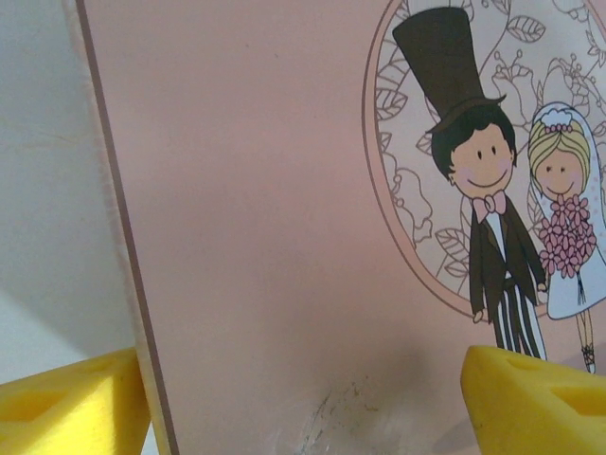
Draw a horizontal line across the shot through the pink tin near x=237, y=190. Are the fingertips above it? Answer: No.
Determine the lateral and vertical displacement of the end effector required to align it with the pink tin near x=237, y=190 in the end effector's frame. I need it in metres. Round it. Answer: Shift 0.02 metres left and 0.04 metres up.
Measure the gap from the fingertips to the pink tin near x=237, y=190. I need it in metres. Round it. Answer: The gap is 0.05 metres.
